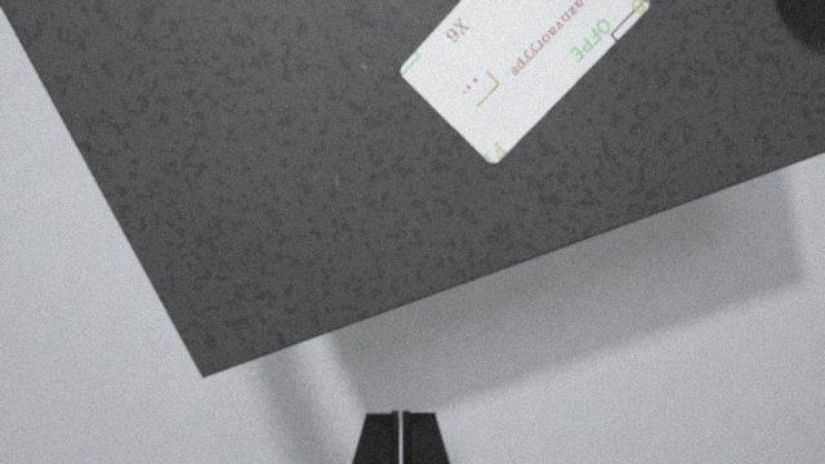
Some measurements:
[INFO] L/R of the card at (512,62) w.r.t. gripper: Right.
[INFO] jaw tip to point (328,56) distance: 15 cm.
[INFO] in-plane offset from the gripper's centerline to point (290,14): Left 4 cm, then up 10 cm.
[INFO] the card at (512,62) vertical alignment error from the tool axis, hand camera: Up 8 cm.
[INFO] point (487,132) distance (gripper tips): 13 cm.
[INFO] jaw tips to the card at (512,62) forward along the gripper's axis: 12 cm.
